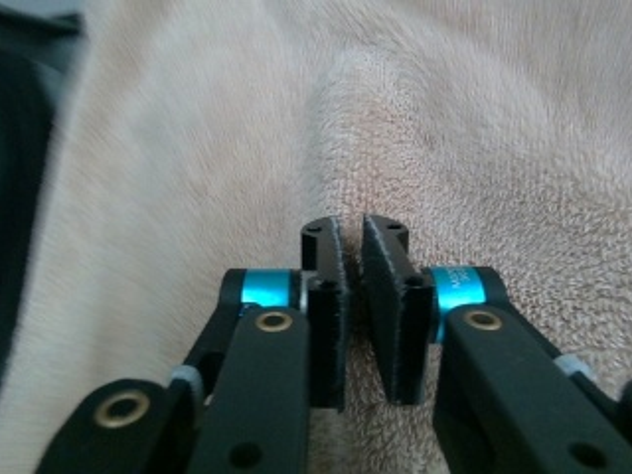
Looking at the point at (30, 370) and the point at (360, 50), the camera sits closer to the point at (30, 370).
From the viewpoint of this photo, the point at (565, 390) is 5.5 cm away.
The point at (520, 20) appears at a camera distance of 17.1 cm.
